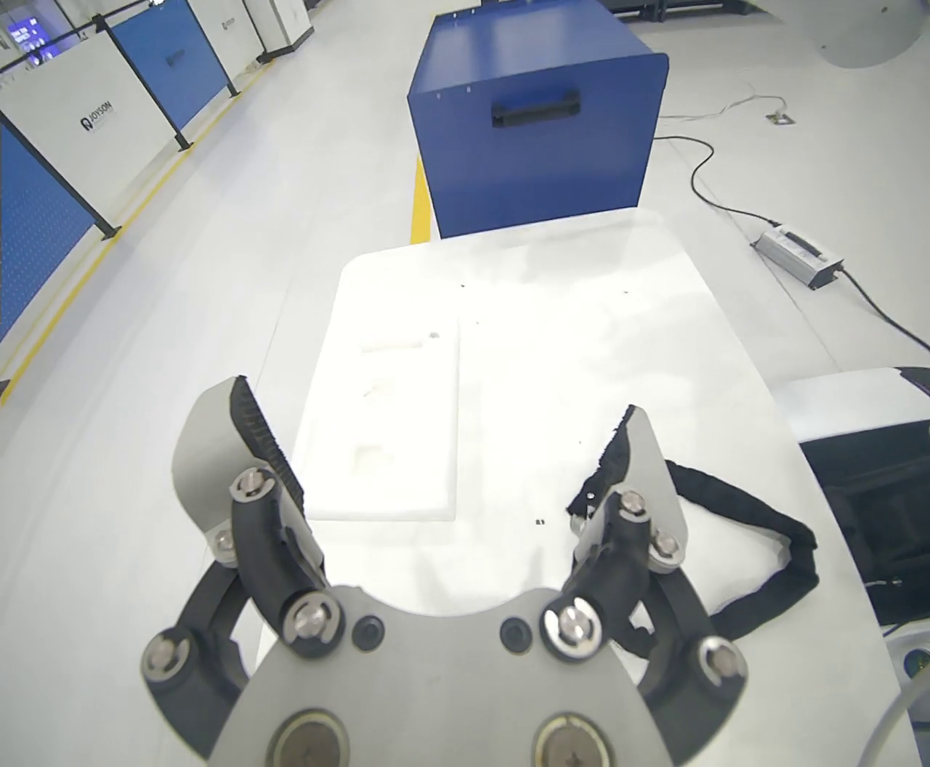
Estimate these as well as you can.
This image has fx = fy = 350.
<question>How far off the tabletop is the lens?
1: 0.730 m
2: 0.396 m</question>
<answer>2</answer>
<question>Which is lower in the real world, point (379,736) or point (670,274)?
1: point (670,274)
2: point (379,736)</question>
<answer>1</answer>
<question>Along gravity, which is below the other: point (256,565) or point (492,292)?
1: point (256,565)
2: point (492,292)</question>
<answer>2</answer>
